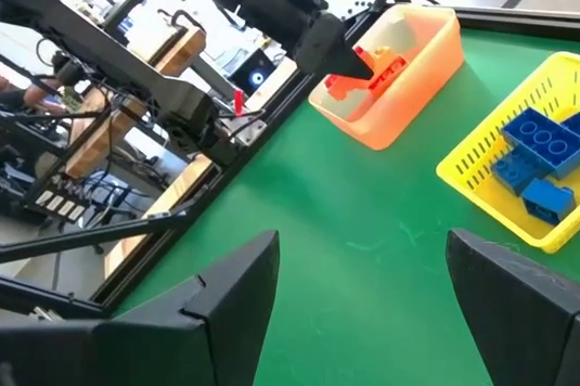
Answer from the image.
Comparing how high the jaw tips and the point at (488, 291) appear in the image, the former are higher.
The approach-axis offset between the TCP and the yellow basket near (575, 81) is 22.8 cm.
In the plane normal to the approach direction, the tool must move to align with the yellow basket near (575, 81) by 19.8 cm to the right and 3.7 cm up.
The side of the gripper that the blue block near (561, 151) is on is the right.
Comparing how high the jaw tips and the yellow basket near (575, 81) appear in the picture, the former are lower.
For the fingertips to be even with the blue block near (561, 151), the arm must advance 17.8 cm.
